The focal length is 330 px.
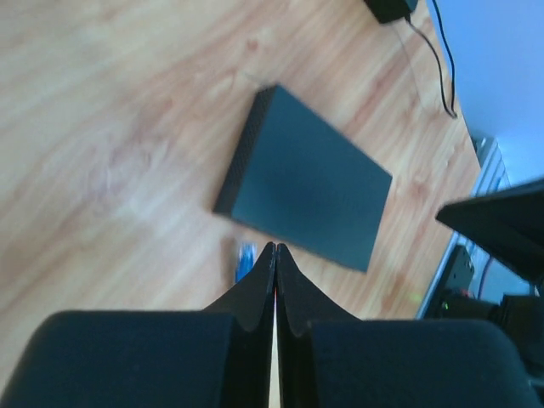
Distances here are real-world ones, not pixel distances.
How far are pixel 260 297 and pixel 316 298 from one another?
0.048 ft

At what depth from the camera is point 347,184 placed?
0.929 ft

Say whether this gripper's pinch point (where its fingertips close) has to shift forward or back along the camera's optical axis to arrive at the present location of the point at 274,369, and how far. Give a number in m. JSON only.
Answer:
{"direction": "back", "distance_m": 0.056}

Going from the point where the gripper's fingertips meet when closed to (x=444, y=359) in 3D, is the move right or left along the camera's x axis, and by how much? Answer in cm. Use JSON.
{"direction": "right", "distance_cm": 1.7}

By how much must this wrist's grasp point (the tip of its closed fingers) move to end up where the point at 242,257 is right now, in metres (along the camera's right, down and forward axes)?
(-0.024, 0.017, 0.094)

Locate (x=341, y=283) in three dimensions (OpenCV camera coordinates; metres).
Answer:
(0.062, 0.075, 0.324)

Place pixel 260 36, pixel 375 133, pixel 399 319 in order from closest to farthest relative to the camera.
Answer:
pixel 399 319
pixel 260 36
pixel 375 133

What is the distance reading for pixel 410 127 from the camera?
39.1cm

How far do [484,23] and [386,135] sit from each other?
0.226 meters

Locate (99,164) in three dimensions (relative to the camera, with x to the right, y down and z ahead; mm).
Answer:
(-100, -24, 185)

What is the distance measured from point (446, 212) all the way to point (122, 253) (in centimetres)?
22.8

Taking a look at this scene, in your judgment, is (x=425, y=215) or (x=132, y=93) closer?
(x=132, y=93)

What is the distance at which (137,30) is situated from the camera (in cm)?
19.4

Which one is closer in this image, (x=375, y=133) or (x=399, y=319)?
(x=399, y=319)

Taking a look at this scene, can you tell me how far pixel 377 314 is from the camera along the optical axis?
368 mm

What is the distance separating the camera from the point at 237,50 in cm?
23.7

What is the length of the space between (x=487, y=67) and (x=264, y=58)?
0.381m

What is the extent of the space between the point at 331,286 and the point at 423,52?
0.306 meters

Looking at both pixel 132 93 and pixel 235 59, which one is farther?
pixel 235 59

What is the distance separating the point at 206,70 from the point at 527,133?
1.738 feet

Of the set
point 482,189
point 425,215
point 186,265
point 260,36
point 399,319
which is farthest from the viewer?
point 482,189

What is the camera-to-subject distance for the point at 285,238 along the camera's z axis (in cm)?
24.3

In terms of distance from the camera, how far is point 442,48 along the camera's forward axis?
432 mm

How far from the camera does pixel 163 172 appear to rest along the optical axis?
209mm

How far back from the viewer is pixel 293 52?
271 millimetres

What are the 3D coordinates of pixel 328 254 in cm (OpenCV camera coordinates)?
(4.2, 4.0, 27.3)

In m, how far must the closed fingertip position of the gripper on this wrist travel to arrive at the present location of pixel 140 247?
0.098
